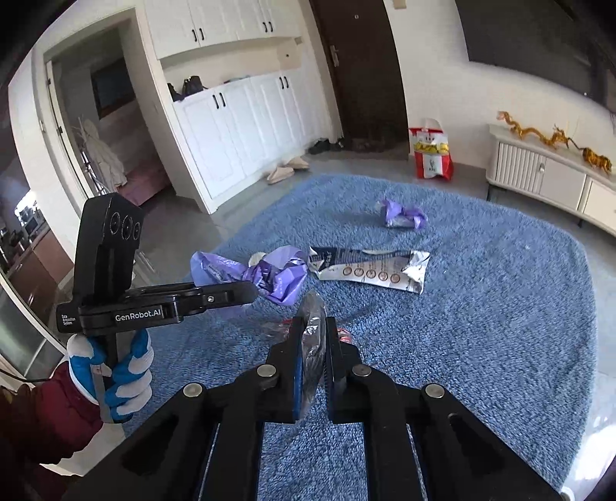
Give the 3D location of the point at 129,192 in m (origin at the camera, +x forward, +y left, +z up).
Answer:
(2.355, 2.443, 0.928)

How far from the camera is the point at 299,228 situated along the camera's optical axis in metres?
0.386

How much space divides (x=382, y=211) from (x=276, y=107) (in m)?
2.067

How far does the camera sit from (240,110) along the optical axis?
158.3 centimetres

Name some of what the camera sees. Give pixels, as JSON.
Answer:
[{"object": "clear plastic bag", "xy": [314, 332]}]

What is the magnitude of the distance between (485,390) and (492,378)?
0.014 metres

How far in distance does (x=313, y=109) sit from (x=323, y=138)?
0.355 m

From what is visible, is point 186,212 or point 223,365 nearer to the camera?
point 223,365

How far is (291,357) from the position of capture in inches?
3.34

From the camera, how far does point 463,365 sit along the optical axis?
169 millimetres

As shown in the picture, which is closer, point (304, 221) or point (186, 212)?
point (304, 221)

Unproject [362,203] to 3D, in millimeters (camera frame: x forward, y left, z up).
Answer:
(397, -85, 103)

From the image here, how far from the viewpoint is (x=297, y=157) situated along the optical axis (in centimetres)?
202.0

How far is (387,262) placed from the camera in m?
0.234

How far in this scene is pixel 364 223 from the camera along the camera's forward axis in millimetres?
354

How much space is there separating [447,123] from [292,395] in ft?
5.586

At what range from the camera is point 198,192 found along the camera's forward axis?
162.5 centimetres

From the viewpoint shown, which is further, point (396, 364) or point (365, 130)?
point (365, 130)
